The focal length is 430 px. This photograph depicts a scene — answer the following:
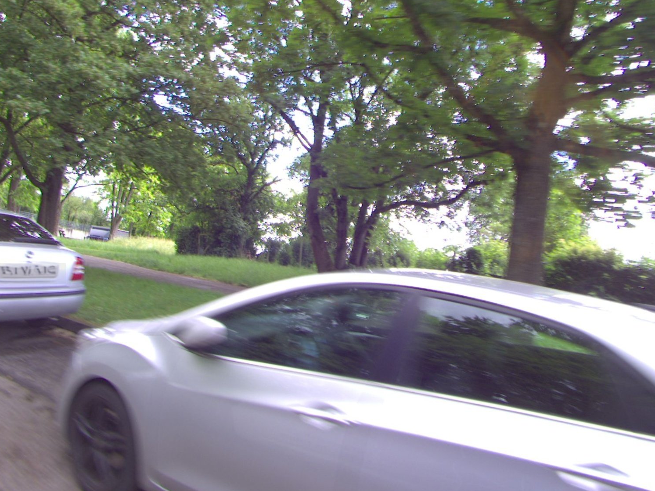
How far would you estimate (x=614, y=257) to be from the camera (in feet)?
42.7

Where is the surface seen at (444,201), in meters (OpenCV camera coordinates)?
(3.90, -1.41, 14.35)

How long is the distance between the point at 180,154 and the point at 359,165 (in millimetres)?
4559

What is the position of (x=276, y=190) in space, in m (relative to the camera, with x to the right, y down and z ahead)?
(-4.07, -4.26, 34.95)

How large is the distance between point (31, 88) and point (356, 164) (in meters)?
5.77

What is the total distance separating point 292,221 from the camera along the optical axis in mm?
42734

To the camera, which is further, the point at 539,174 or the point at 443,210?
the point at 443,210

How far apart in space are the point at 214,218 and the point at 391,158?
22.3 meters

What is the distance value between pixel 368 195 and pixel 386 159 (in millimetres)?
1083

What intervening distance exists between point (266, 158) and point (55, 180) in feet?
52.3

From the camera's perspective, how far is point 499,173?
10441 millimetres

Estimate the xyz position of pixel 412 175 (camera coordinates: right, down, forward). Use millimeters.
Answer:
(1293, -1021, 6546)

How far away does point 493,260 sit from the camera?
16.7 meters

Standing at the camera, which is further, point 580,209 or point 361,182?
point 361,182

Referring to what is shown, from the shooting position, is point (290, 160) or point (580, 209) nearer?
point (580, 209)

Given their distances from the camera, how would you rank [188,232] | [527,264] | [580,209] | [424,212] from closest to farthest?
1. [527,264]
2. [580,209]
3. [424,212]
4. [188,232]

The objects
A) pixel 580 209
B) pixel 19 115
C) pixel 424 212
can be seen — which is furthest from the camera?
pixel 424 212

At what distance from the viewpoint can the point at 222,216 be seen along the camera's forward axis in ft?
84.2

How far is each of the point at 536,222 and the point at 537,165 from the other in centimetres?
69

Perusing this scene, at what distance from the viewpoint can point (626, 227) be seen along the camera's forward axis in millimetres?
6128

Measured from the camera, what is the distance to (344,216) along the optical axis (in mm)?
16689

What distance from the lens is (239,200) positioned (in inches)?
1056

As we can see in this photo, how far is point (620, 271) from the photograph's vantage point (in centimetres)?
1273
